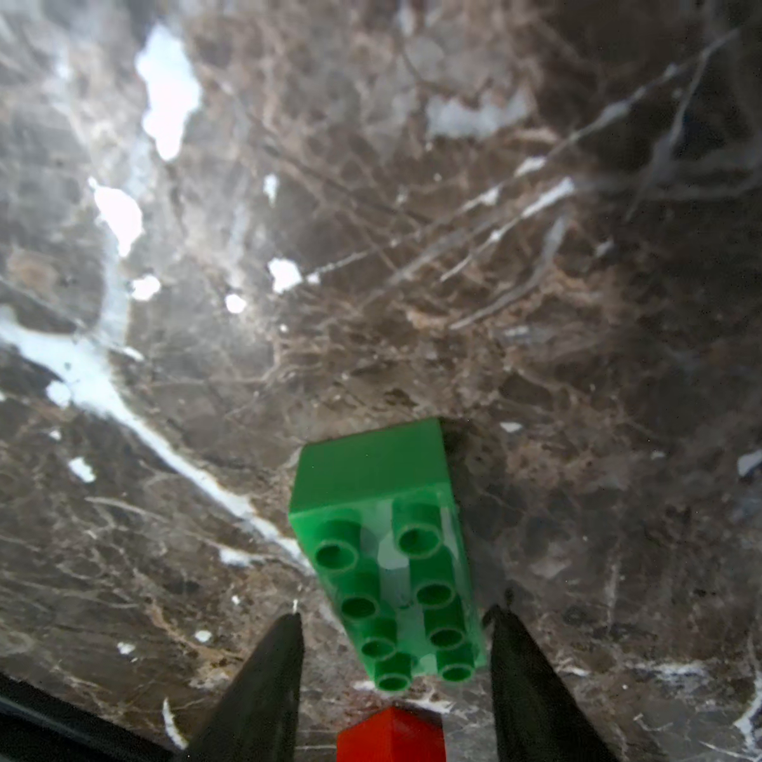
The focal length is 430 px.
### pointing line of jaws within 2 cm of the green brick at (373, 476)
no

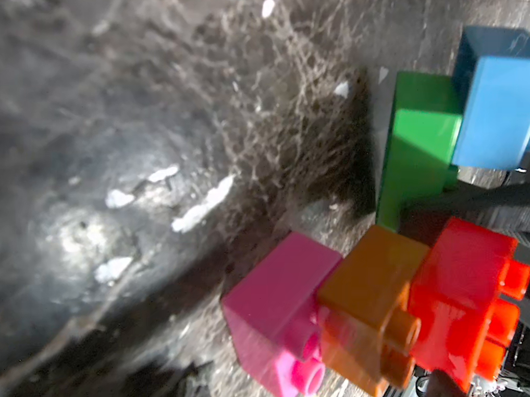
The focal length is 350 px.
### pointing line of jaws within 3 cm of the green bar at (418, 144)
no

